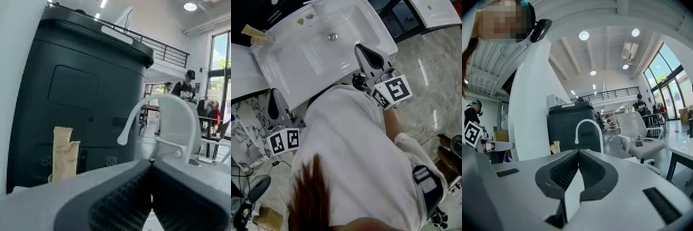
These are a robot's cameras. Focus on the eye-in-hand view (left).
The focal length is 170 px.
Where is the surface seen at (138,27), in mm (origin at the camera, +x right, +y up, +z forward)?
(743, 3109, 5433)

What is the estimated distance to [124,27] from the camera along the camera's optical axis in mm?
5474

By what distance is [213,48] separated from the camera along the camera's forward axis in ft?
17.785

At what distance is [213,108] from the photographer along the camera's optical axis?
5.131 metres

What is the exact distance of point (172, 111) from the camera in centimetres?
125.2

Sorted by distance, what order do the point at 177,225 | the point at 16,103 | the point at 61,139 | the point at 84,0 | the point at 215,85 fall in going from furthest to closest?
the point at 215,85 > the point at 84,0 > the point at 16,103 > the point at 61,139 > the point at 177,225

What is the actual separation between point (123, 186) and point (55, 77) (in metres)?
0.504

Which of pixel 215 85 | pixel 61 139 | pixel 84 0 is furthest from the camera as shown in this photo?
pixel 215 85

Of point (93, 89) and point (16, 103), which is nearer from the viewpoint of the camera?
point (16, 103)

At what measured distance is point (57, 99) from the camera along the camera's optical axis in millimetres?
543

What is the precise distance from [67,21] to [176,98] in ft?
1.316

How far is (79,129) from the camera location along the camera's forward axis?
593mm

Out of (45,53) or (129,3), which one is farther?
(129,3)

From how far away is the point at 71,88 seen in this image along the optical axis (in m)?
0.556

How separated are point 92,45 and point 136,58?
0.663 feet

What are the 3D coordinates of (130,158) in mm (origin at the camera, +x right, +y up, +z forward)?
(63, -190, 753)

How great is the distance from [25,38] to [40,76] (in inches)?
6.45

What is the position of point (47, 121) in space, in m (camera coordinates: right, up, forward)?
(-0.214, -0.024, 0.542)

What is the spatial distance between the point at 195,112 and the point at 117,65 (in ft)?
3.390

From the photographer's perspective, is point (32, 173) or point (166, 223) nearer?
point (166, 223)

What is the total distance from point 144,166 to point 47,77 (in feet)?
1.626

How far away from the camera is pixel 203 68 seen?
573.7 cm

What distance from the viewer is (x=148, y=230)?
0.449 meters
